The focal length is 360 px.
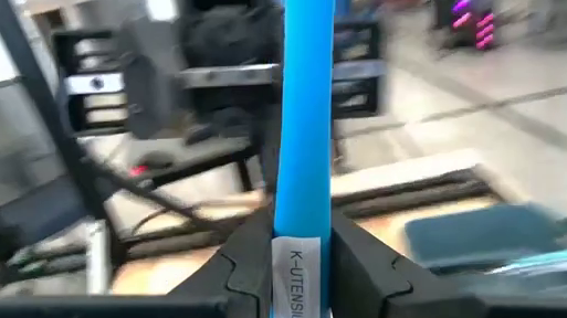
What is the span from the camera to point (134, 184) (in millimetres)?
639

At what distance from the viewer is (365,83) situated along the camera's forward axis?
0.721ft

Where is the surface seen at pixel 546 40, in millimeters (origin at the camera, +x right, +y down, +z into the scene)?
(3152, -1427, 4479)

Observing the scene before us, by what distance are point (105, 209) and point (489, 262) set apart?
0.643 metres

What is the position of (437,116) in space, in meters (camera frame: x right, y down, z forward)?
(1.323, -0.368, 3.179)

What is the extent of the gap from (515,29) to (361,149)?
3.577 m

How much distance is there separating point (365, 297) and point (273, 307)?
0.025 metres

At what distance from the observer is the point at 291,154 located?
0.278 ft

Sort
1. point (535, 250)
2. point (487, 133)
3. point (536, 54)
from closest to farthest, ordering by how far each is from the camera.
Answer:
point (535, 250), point (487, 133), point (536, 54)

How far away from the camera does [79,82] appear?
0.606 feet

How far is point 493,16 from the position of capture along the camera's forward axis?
14.884 ft

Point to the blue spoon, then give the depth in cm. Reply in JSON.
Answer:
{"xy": [304, 116], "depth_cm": 8.4}

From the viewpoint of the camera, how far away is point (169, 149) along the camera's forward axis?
3.368 feet

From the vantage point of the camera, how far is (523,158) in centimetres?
236.8

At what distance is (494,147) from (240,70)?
2.772m

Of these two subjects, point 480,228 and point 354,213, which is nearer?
point 480,228

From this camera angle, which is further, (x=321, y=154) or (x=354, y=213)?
(x=354, y=213)

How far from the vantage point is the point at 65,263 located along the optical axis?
72.1cm
